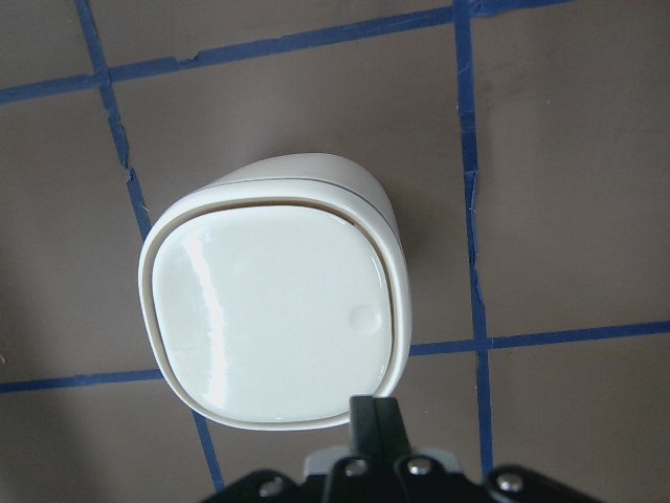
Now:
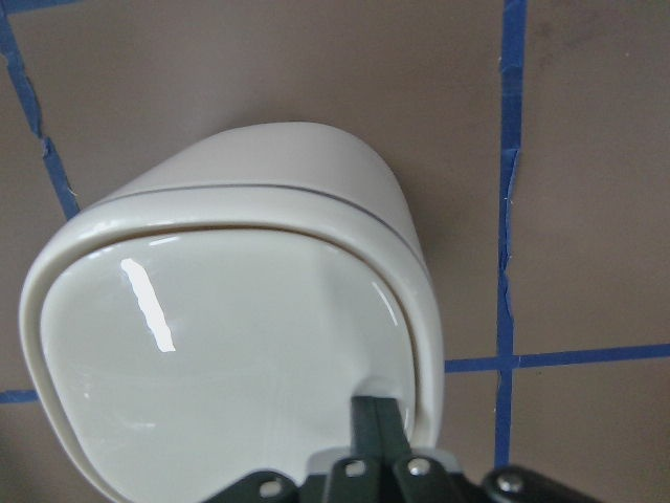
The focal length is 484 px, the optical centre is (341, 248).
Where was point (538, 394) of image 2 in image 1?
[510, 373]
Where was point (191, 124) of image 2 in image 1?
[236, 157]
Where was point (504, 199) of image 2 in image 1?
[468, 209]
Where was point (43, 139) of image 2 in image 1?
[128, 170]
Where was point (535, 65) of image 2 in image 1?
[483, 110]
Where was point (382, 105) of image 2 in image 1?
[374, 141]
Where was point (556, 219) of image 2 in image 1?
[510, 224]
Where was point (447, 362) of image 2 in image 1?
[434, 342]
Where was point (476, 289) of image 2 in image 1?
[453, 282]
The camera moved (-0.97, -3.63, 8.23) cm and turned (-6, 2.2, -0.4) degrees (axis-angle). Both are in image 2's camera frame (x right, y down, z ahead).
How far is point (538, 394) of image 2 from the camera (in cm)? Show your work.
In image 1: (510, 373)
Lens distortion: small
With the camera's turn undone = (510, 373) rotated by (6, -2.2, 0.4) degrees = (485, 320)
Disparity in y = 320 - 394 = -74 px
Pixels from centre = 320 - 248 = 72 px
Depth = (focal length * move down - pixels from centre * move ahead) / disparity = (484 * (-3.63) - 72 * 8.23) / (-74) = (-1756.92 - 592.56) / (-74) = -2349.48 / (-74) = 31.7 cm
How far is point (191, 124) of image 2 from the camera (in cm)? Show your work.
In image 1: (236, 157)
Lens distortion: small
With the camera's turn undone = (236, 157) rotated by (6, -2.2, 0.4) degrees = (214, 101)
Disparity in x = 214 - 191 = 23 px
Pixels from centre = 214 - 341 = -127 px
Depth = (focal length * move right - pixels from centre * move ahead) / disparity = (484 * (-0.97) - (-127) * 8.23) / 23 = (-469.48 - (-1045.21)) / 23 = 575.73 / 23 = 25.0 cm
